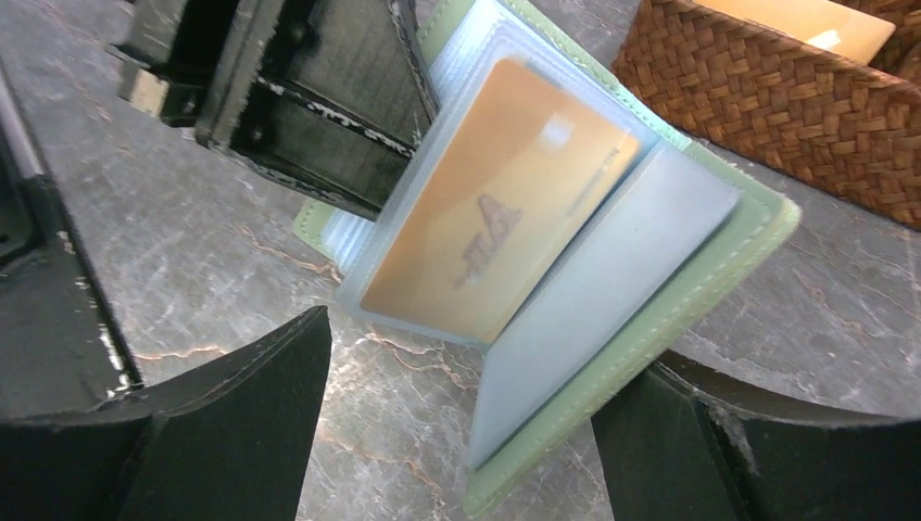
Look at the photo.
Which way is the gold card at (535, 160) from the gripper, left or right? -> Right.
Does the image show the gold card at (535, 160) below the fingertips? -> No.
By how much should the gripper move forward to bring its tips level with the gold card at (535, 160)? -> ~0.025 m.
